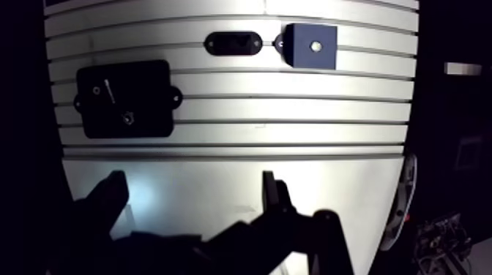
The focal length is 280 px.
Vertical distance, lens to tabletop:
53 cm.
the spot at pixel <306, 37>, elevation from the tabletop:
7 cm.
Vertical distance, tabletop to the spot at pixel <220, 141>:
0 cm.
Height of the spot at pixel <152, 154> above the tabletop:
0 cm.
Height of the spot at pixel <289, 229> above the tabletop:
43 cm.
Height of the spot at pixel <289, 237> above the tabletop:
43 cm.
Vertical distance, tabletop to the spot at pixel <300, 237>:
43 cm.
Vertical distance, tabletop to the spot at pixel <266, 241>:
44 cm.
